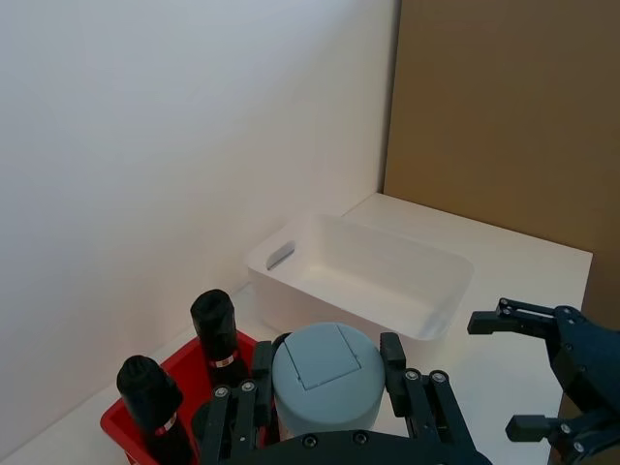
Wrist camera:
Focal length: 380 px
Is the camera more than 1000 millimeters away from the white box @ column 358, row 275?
No
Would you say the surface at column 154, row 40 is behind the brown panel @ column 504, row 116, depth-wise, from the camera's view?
No
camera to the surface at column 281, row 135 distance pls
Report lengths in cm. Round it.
65 centimeters
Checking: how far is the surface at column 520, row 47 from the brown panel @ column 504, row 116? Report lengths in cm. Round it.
13 centimeters
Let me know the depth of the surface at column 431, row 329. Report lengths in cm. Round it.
59 centimeters
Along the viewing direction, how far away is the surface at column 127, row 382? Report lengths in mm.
328 millimeters
